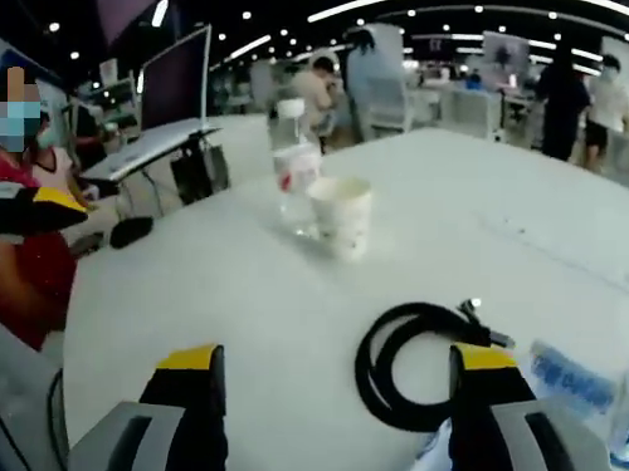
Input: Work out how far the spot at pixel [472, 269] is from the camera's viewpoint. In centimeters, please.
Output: 25 centimeters.
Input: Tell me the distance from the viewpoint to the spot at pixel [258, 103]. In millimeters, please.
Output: 4703 millimeters.
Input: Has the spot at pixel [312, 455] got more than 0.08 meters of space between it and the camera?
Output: Yes.
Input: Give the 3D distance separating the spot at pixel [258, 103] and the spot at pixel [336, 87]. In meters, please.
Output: 2.86 meters.
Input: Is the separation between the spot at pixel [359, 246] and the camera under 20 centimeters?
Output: No.
